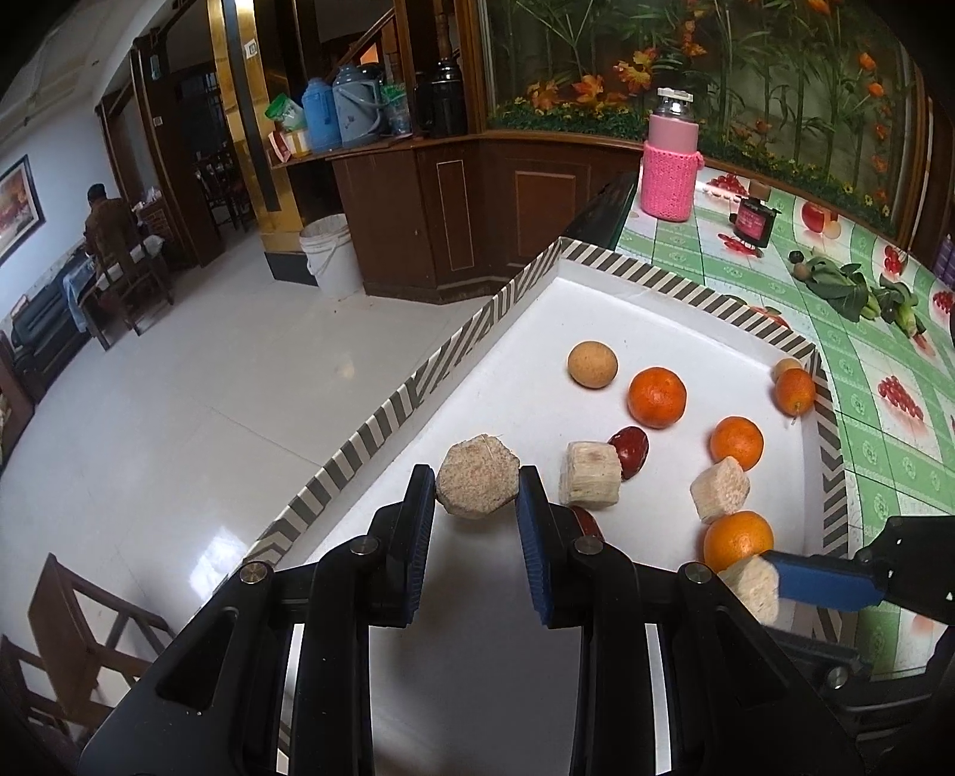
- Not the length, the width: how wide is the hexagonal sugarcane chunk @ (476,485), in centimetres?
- roughly 2.8 centimetres
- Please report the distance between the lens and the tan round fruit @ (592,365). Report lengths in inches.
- roughly 7.4 inches
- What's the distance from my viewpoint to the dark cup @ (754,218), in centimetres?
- roughly 34.8 centimetres
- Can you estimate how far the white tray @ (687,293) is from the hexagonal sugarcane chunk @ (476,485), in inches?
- roughly 8.6 inches
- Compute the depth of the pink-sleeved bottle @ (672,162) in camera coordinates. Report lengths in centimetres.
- roughly 34.8 centimetres
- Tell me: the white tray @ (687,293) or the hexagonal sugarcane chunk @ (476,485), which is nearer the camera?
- the hexagonal sugarcane chunk
